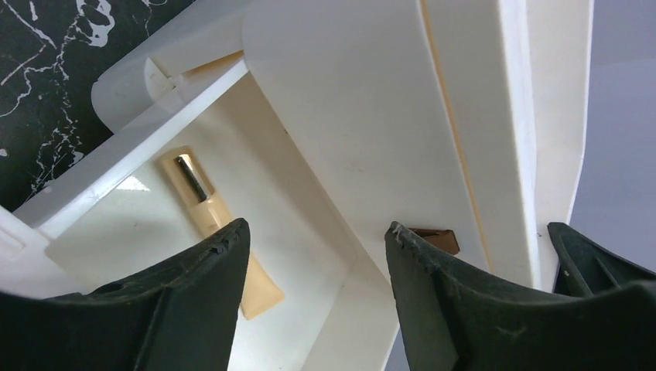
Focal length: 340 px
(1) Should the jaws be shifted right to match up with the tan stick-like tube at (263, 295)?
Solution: no
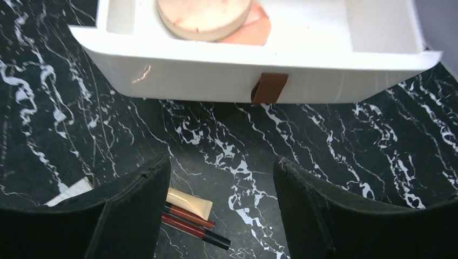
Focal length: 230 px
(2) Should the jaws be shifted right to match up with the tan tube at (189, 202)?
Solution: no
